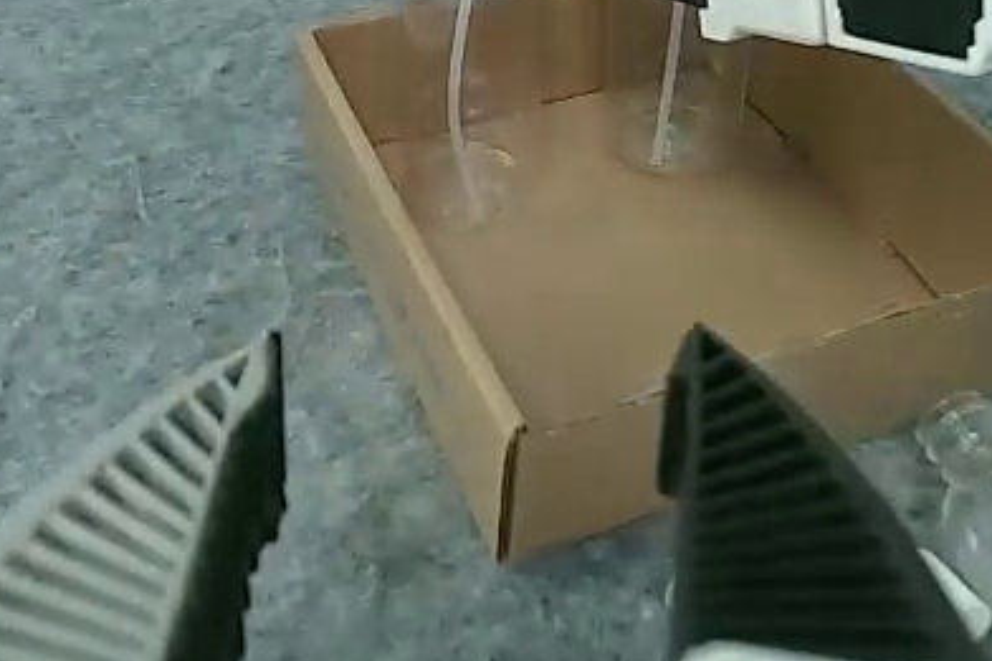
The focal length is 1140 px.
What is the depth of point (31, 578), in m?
0.09
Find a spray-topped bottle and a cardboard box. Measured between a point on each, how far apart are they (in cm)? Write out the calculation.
Spray-topped bottle: at (676, 89), depth ~ 35.6 cm
Cardboard box: at (874, 249), depth ~ 33.8 cm
Gap across the image ~ 7.2 cm
Depth gap = 35.6 - 33.8 = 1.8 cm
Straight-line distance = sqrt(gap across the image**2 + depth gap**2) = sqrt(7.2**2 + 1.8**2) = 7.4 cm
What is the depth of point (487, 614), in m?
0.25
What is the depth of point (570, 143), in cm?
37.5
